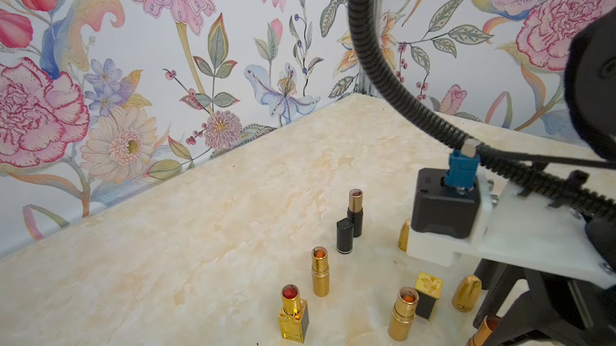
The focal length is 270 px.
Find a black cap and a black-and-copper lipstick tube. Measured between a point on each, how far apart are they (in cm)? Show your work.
Black cap: at (343, 224), depth ≈ 33.9 cm
Black-and-copper lipstick tube: at (354, 196), depth ≈ 34.9 cm
Offset across the image ≈ 3.7 cm
Depth offset = 34.9 − 33.9 = 1.0 cm
Distance = √(offset across the image² + depth offset²) = √(3.7² + 1.0²) = 3.8 cm
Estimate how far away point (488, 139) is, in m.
0.523
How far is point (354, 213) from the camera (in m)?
0.350
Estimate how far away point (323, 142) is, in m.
0.581
